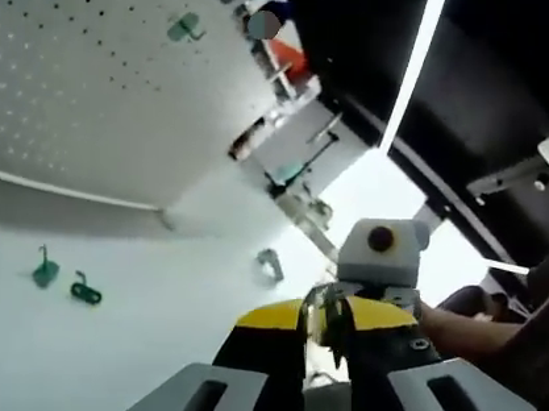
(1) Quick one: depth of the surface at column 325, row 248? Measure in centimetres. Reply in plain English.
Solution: The camera is separated from the surface at column 325, row 248 by 343.2 cm.
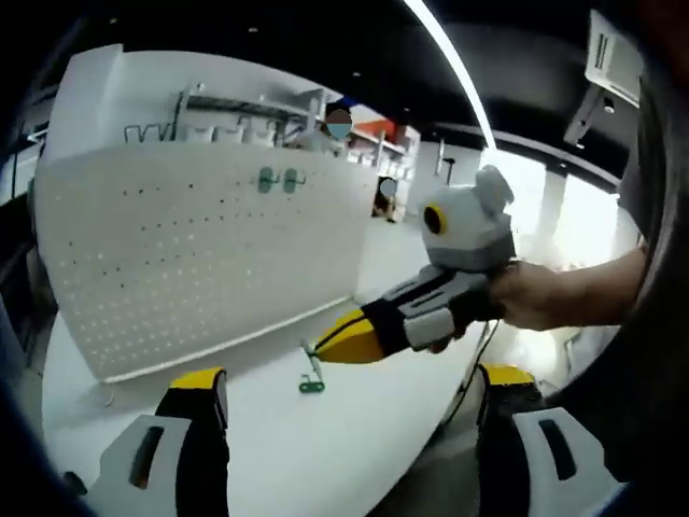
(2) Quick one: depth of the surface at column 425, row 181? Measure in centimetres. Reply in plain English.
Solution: The camera is separated from the surface at column 425, row 181 by 474.0 cm.
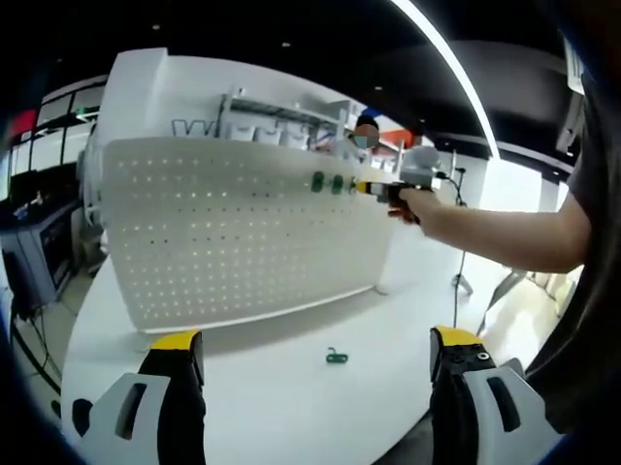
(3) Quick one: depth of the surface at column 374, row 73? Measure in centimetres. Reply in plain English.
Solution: The camera is separated from the surface at column 374, row 73 by 214.7 cm.
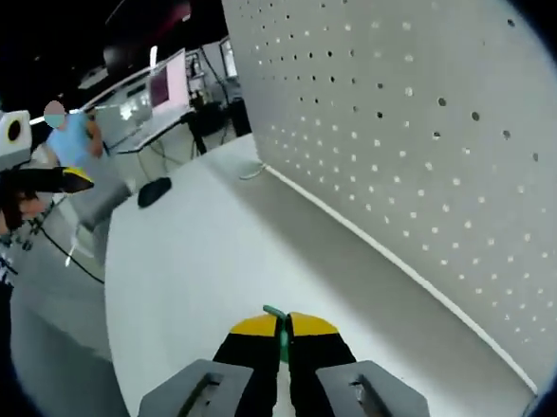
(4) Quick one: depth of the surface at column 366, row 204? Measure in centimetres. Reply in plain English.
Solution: The camera is separated from the surface at column 366, row 204 by 21.0 cm.
